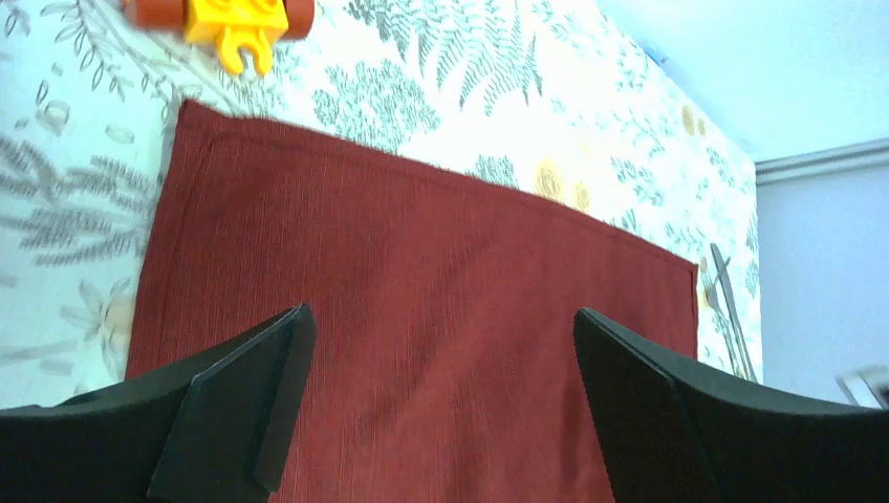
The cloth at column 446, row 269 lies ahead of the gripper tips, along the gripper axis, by 6.8 centimetres.
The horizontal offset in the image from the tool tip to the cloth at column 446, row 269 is 0.2 centimetres right.
